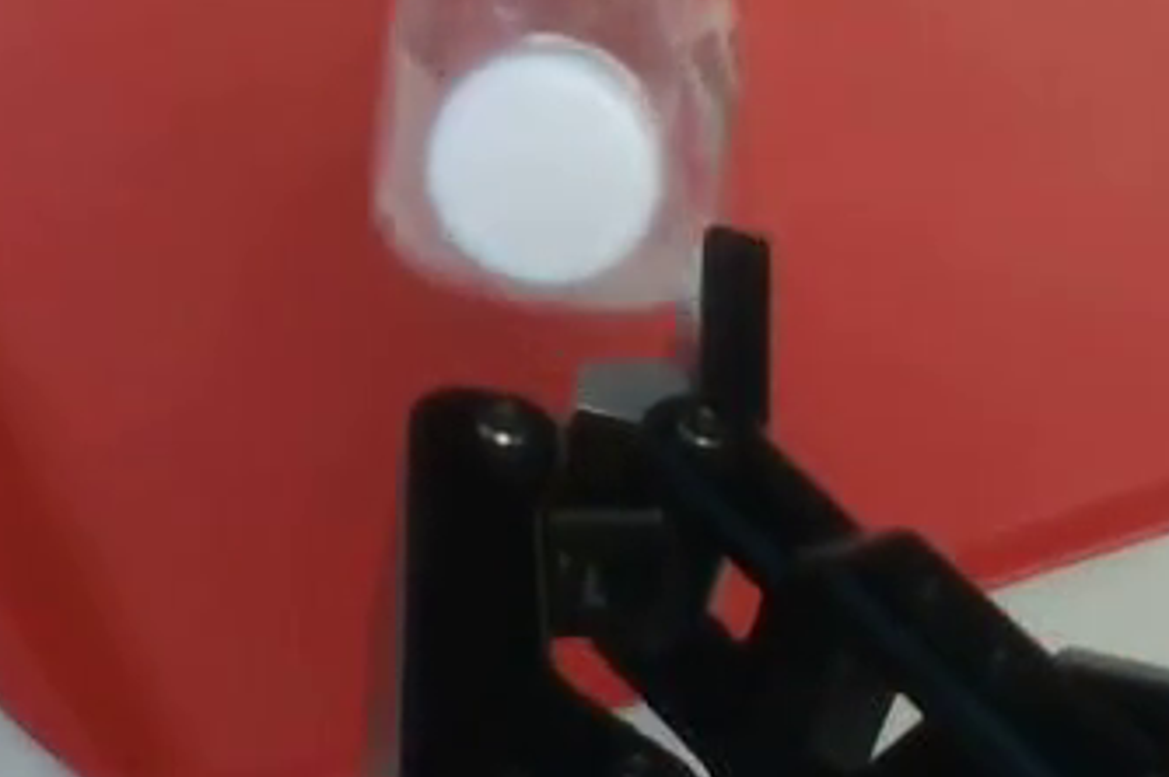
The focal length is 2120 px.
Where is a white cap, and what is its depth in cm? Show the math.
Position in the image: (544, 155)
Endpoints: (491, 61), (598, 274)
Apparent size = √((598 - 491)² + (274 - 61)²) = 238 px
True size ≈ 3.0 cm
Distance = focal length × true size / apparent size = 2120 × 3.0 / 238 = 26.7 cm
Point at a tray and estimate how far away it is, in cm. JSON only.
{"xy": [1104, 180], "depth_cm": 51.7}
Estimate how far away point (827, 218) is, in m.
0.52
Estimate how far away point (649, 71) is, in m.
0.29
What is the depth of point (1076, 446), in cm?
54.1
